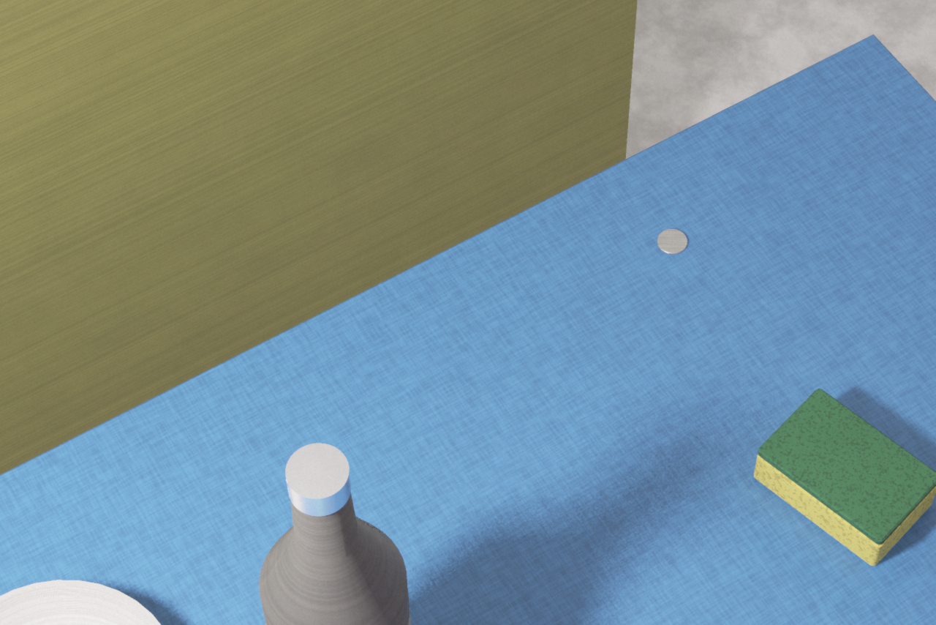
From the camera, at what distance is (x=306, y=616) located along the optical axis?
1.115 metres

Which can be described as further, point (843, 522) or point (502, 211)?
point (502, 211)

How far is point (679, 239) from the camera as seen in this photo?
1485 mm

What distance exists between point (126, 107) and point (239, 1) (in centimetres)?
11.8

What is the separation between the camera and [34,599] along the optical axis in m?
1.296

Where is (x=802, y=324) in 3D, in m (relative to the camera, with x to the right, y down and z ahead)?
(0.217, 0.008, 1.449)

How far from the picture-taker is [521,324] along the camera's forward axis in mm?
1452

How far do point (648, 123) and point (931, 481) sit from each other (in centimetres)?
111.3

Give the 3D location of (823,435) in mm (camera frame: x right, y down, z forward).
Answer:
(217, 75, 1364)

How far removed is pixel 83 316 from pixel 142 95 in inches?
9.69

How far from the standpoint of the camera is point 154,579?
4.443ft

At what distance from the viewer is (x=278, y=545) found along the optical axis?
1131mm

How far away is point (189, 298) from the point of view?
75.03 inches

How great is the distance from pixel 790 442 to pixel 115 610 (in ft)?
1.368

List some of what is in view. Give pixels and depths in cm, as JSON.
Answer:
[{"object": "coin", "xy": [672, 241], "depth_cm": 148.4}]

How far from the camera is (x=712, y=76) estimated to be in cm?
244.7

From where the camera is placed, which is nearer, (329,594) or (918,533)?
(329,594)

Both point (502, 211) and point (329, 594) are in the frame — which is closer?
point (329, 594)
